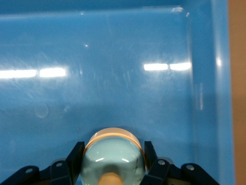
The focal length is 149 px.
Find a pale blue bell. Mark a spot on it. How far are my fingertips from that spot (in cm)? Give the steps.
Where the fingertips would meet: at (113, 147), depth ≈ 16.4 cm
Pale blue bell: at (113, 154), depth ≈ 11.6 cm
Forward = object depth - fingertip depth = 11.6 - 16.4 = -4.8 cm
Right of the fingertips ≈ 0.3 cm
Down from the fingertips ≈ -1.2 cm
Distance = √(forward² + right² + down²) = √((-4.8)² + 0.3² + (-1.2)²) = 5.0 cm
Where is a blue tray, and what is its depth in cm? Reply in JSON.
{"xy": [114, 76], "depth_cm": 16.6}
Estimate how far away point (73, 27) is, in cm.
16.3
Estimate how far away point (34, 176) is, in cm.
10.0
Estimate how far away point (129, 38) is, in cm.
16.5
